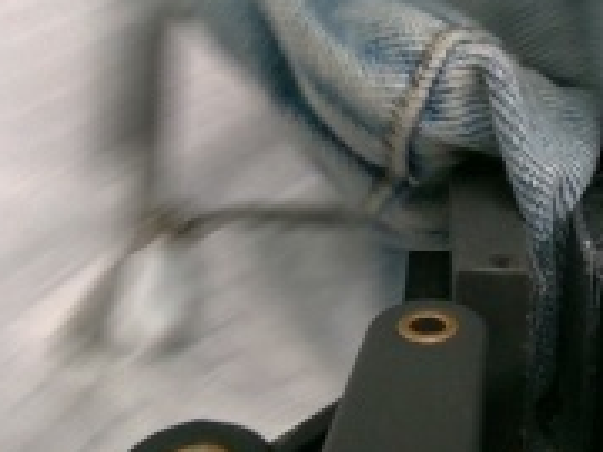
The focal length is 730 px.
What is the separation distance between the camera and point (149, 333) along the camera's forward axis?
0.149 meters

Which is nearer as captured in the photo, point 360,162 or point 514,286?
point 514,286

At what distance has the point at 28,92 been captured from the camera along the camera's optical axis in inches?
7.06

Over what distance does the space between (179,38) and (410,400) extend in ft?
0.485

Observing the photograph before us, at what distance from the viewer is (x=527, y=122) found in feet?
0.291

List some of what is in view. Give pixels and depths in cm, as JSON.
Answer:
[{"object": "folded denim hem", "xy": [487, 95], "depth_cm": 9.2}]

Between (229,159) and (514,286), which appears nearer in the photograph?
(514,286)

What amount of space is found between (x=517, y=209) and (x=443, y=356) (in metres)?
0.029

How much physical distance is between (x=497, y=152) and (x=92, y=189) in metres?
0.099

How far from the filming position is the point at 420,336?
73 mm

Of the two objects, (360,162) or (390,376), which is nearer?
(390,376)

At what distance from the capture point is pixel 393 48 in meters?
0.095

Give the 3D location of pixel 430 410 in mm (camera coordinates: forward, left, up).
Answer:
(62, -11, -16)

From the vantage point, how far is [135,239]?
160mm

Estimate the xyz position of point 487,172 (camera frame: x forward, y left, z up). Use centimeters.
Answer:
(9.8, -2.6, 0.7)

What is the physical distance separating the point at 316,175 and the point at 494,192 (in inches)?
3.17

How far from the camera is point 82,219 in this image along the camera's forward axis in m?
0.162

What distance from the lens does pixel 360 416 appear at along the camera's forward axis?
0.062 metres
